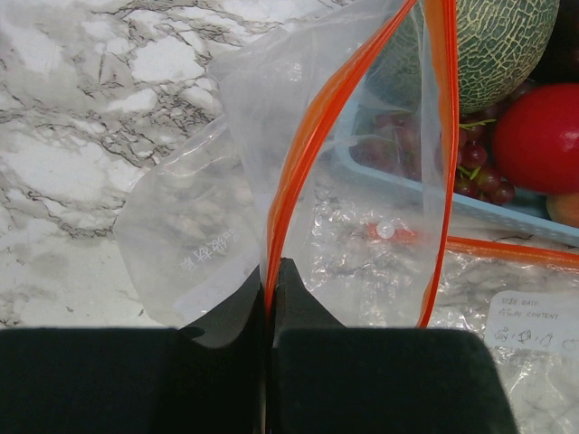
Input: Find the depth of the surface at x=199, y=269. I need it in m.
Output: 0.296
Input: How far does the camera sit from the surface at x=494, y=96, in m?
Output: 0.242
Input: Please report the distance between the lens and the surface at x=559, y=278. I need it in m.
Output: 0.331
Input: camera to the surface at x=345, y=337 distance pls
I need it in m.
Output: 0.033
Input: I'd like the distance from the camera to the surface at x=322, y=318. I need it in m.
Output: 0.084
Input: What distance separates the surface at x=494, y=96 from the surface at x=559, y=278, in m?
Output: 0.202
